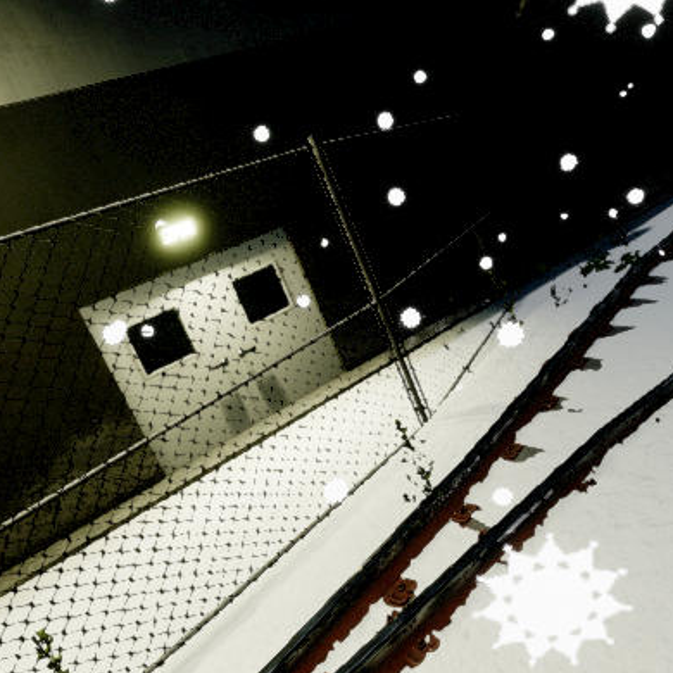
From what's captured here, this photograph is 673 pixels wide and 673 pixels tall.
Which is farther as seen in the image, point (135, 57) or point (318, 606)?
point (135, 57)

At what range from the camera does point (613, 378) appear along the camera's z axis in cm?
472

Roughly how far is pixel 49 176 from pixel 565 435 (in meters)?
6.52

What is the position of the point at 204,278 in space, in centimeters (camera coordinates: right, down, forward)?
(-183, -82, 783)

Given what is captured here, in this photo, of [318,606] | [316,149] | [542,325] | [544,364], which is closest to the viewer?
[318,606]

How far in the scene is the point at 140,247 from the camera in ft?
24.2

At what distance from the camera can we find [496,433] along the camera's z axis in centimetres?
434

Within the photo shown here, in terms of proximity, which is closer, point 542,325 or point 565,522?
point 565,522

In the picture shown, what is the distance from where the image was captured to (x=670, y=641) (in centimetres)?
242

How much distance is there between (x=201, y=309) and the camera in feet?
25.7

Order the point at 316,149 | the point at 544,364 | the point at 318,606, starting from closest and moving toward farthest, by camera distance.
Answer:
the point at 318,606, the point at 316,149, the point at 544,364

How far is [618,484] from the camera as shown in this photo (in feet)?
11.4

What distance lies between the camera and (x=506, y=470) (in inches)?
161

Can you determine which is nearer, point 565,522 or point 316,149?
point 565,522

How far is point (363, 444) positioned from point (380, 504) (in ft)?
5.59

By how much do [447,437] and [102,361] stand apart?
15.0 ft

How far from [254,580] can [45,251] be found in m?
4.83

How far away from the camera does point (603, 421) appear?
4.17 meters

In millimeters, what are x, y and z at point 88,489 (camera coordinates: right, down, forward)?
(-3083, 1905, 7189)

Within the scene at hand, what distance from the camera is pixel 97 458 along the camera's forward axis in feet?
23.7

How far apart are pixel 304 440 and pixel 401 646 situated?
4108 millimetres

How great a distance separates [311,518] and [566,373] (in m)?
2.73

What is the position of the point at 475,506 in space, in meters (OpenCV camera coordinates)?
(0.97, 1.17, 3.82)
